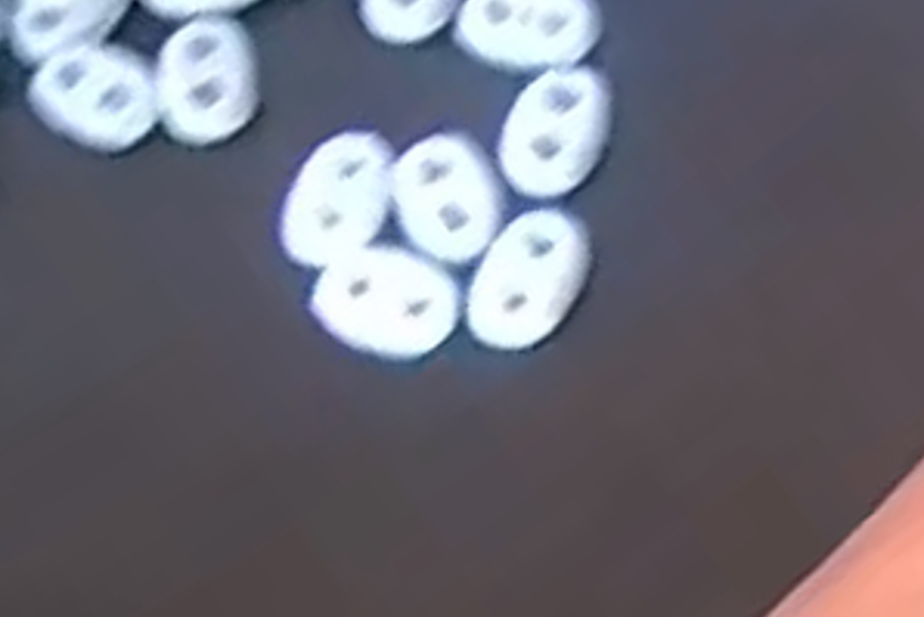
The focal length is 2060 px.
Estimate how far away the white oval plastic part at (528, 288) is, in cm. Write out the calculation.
Opposite edges: (568, 213), (489, 347)
True size ≈ 2.4 cm
Size in pixels = √((568 − 489)² + (347 − 213)²) = 156 px
Distance from the camera = focal length × true size ÷ size in pixels = 2060 × 2.4 ÷ 156 = 31.7 cm
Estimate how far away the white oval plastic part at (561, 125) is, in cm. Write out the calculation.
Opposite edges: (553, 70), (552, 199)
True size ≈ 2.1 cm
Size in pixels = √((553 − 552)² + (199 − 70)²) = 129 px
Distance from the camera = focal length × true size ÷ size in pixels = 2060 × 2.1 ÷ 129 = 33.5 cm
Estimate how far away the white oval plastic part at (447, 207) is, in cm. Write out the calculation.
Opposite edges: (452, 133), (453, 265)
True size ≈ 2.1 cm
Size in pixels = √((453 − 452)² + (265 − 133)²) = 132 px
Distance from the camera = focal length × true size ÷ size in pixels = 2060 × 2.1 ÷ 132 = 32.8 cm
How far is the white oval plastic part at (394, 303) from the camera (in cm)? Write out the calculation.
Opposite edges: (309, 303), (459, 303)
True size ≈ 2.4 cm
Size in pixels = 459 − 309 = 150 px
Distance from the camera = focal length × true size ÷ size in pixels = 2060 × 2.4 ÷ 150 = 33.0 cm
